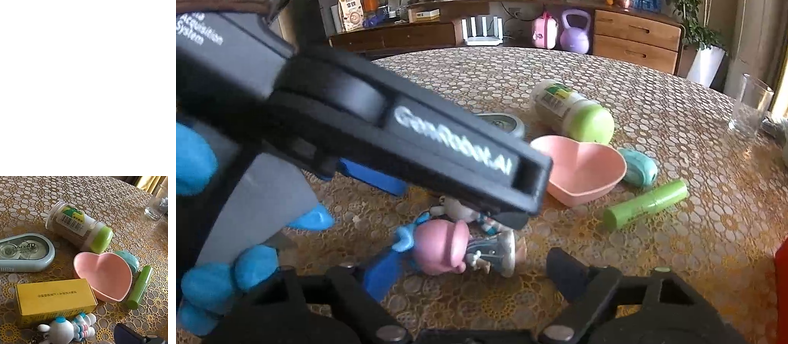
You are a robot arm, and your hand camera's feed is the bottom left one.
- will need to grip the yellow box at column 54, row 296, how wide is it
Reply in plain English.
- Maybe 3.2 centimetres.
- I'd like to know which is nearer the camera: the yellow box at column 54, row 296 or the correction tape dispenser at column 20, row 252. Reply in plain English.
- That would be the yellow box.
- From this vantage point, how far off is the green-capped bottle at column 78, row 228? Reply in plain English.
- The green-capped bottle at column 78, row 228 sits about 20.9 centimetres away.
